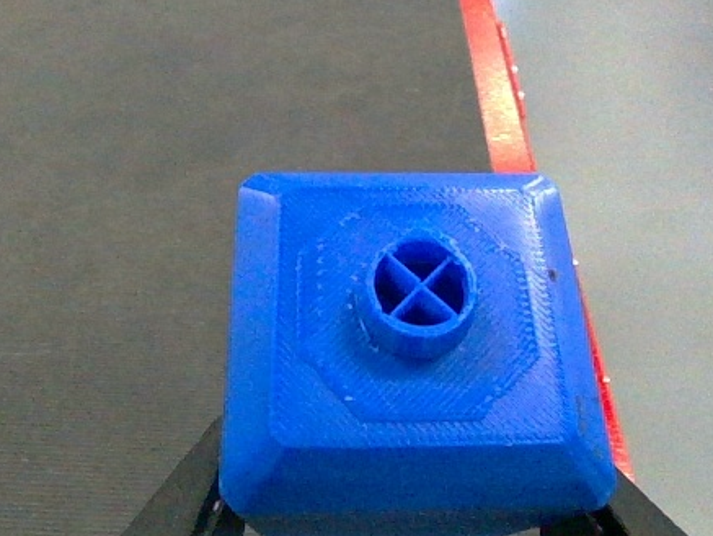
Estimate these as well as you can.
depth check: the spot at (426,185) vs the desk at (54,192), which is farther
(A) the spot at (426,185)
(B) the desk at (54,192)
(B)
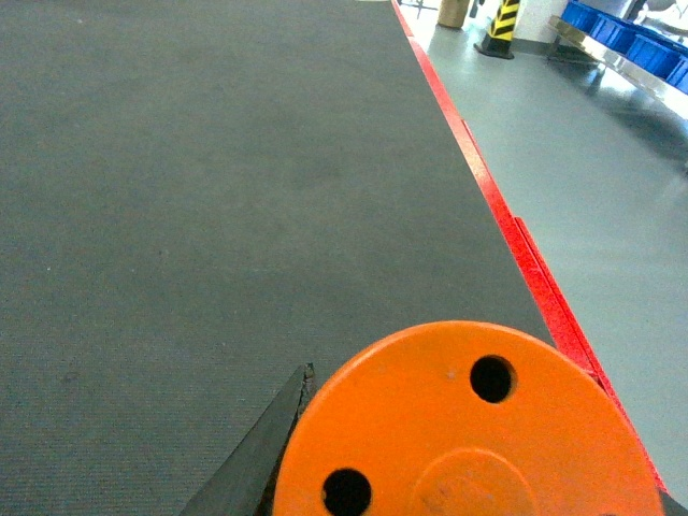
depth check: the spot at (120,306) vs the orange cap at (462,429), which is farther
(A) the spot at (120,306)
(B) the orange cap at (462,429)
(A)
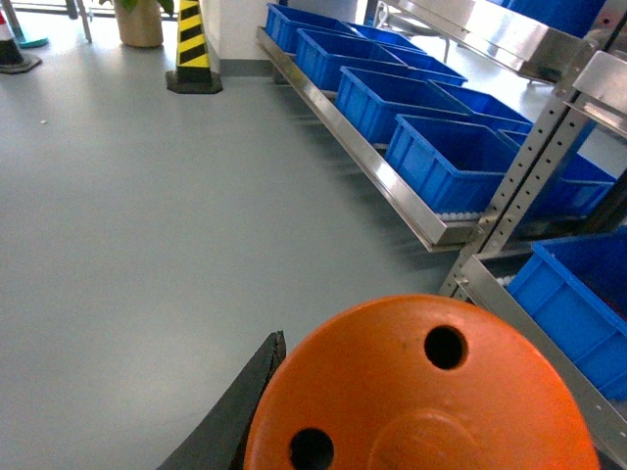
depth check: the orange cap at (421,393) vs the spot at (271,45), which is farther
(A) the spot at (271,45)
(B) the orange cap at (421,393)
(A)
